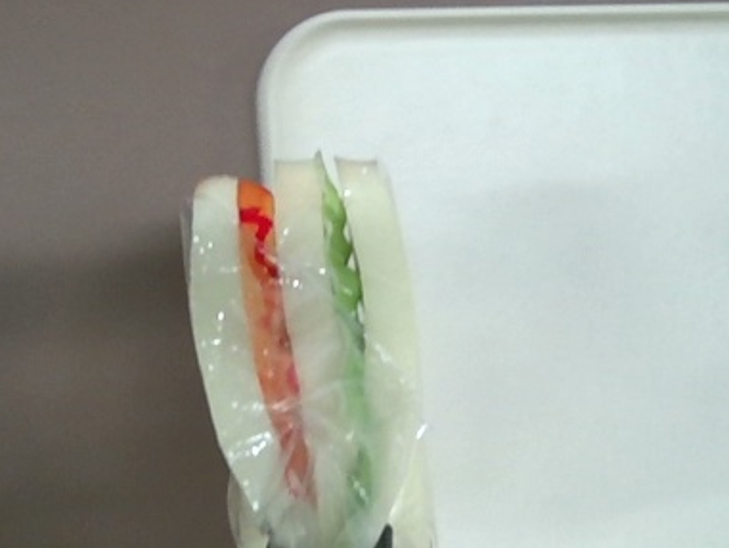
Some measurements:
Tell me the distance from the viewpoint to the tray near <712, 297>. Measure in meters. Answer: 0.308
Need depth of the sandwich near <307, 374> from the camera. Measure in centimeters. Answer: 16.2
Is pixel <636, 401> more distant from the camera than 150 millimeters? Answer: yep
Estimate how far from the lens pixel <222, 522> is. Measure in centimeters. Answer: 31.8
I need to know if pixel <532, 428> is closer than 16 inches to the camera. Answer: yep
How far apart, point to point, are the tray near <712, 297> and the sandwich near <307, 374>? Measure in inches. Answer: 8.6
